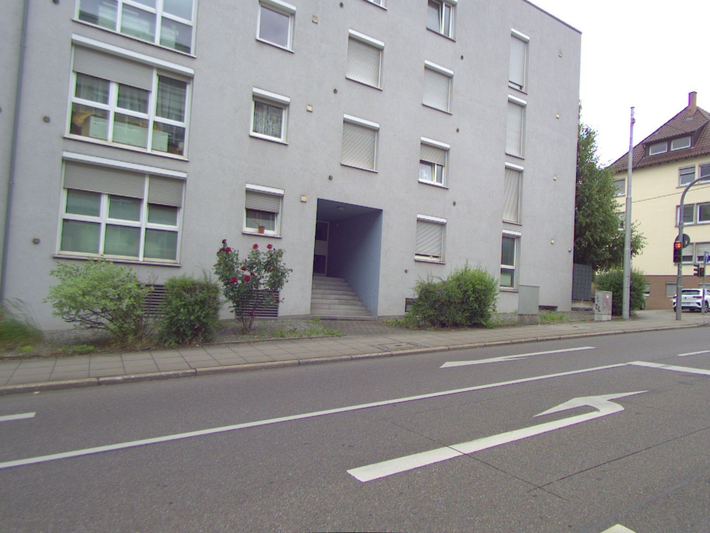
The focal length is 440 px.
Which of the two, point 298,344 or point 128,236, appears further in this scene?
point 128,236

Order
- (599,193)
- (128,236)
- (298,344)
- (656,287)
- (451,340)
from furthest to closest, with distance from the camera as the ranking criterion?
(656,287) > (599,193) > (128,236) > (451,340) > (298,344)

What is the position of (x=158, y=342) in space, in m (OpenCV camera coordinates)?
(-4.08, 1.52, 9.08)

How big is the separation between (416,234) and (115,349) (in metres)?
10.5

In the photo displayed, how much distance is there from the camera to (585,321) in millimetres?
14880

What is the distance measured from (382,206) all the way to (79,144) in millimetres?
8848

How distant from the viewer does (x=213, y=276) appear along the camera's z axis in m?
11.9

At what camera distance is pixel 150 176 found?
1146cm

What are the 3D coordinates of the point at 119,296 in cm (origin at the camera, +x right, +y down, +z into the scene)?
(-482, 60, 895)

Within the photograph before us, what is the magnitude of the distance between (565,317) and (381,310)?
6.77 meters

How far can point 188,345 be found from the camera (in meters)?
8.98

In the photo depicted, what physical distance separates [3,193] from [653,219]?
4111 cm

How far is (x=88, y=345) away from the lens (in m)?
8.48

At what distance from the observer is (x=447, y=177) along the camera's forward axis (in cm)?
1660

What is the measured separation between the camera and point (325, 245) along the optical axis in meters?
18.4

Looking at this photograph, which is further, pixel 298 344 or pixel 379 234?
pixel 379 234

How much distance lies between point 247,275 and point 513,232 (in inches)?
489

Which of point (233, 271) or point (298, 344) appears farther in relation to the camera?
point (233, 271)

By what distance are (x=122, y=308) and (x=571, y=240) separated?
19.7 metres

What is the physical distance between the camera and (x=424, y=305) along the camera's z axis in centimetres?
1309

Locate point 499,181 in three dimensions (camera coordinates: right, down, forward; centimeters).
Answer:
(599, -335, 1805)

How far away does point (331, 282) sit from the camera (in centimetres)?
1615

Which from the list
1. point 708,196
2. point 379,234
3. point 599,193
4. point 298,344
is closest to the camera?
point 298,344
